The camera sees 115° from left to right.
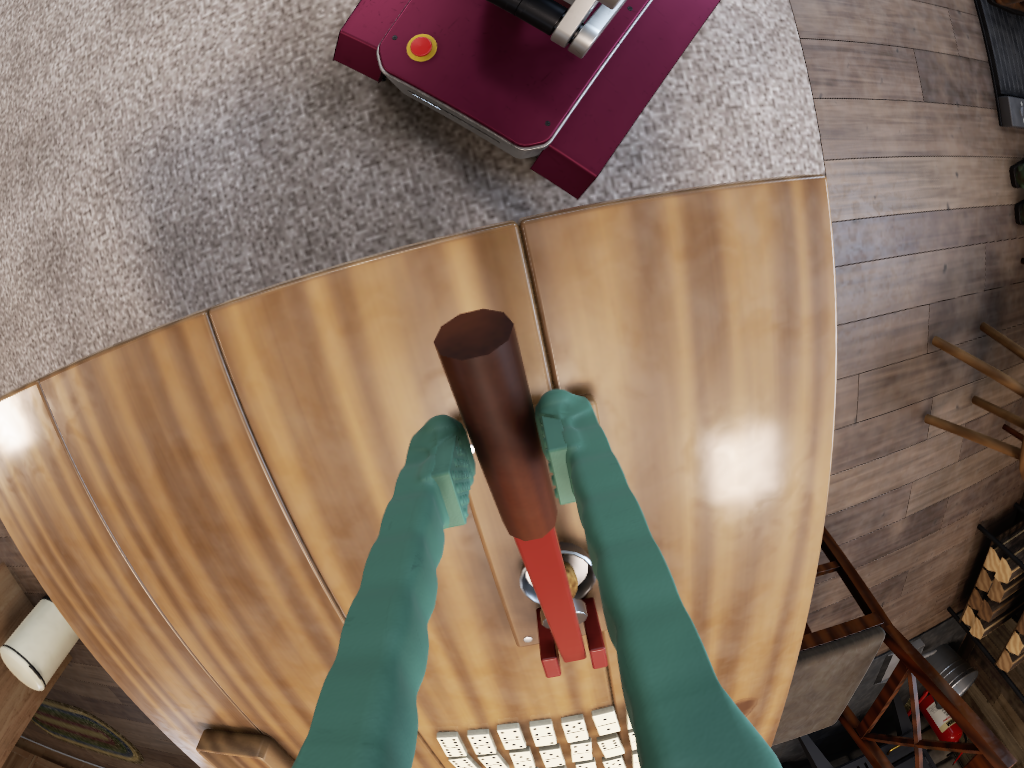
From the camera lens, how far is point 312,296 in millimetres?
312

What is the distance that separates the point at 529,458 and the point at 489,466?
14mm

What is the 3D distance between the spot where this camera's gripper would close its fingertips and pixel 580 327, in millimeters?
169

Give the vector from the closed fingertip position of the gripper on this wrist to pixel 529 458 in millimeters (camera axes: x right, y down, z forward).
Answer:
(9, 7, 0)

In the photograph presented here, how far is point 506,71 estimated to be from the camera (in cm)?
67.6

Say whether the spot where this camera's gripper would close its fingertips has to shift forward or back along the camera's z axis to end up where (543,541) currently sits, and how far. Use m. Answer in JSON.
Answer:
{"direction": "forward", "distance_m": 0.043}

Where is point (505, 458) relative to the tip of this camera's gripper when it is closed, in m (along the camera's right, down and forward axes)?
(0.000, 0.006, -0.005)

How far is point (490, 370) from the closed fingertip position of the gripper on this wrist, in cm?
3.8

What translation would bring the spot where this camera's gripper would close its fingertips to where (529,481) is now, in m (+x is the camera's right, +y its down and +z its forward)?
(0.009, 0.016, 0.007)

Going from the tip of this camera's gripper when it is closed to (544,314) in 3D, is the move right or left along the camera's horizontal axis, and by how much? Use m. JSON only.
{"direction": "right", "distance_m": 0.023}

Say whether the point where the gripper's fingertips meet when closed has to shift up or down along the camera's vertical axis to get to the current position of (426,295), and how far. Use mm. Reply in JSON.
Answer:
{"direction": "up", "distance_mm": 75}

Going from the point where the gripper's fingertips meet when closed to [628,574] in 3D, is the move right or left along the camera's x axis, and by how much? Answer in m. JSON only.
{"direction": "right", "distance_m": 0.022}

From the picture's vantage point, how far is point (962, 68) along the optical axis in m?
0.842

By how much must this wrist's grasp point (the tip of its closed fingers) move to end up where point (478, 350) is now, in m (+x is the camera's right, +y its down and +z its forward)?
(-0.007, -0.028, -0.032)

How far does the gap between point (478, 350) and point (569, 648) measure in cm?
27.2

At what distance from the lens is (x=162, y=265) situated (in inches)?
39.54

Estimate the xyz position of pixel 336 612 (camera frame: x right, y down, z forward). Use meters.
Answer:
(-0.158, 0.206, 0.409)

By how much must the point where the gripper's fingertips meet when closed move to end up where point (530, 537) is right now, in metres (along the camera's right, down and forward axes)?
(0.010, 0.044, 0.031)

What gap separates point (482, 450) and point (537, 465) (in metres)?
0.022

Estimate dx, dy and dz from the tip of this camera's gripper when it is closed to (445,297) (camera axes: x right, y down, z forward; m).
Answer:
(-0.039, -0.073, 0.143)
